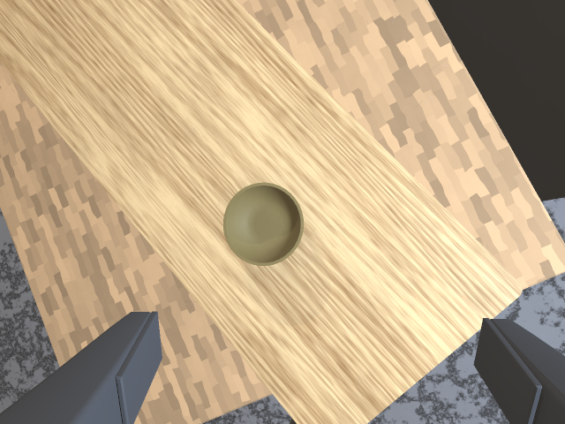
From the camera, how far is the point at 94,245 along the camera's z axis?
0.480 meters

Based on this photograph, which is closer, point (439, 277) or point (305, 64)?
point (439, 277)

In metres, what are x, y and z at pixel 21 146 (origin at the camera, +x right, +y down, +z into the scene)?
(-0.317, -0.080, 0.506)

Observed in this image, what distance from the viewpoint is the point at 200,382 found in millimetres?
445

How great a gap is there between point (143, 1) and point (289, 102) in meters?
0.214

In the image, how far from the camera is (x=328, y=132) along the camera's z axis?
427mm

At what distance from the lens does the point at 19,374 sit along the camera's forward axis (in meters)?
1.426

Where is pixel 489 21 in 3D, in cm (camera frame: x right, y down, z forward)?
(44.3, -40.7, 89.1)

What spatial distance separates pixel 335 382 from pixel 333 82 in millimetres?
304

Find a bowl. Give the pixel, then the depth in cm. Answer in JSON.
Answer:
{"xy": [263, 223], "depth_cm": 43.4}

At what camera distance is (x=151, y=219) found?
465 millimetres

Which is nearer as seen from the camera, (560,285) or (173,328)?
(173,328)

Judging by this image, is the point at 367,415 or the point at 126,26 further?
the point at 126,26

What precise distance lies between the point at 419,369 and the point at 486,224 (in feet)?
0.499

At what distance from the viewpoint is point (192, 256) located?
1.487 ft

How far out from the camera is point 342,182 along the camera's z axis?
42.2 centimetres

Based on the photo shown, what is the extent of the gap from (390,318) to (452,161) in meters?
0.164

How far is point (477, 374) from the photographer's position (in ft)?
3.685
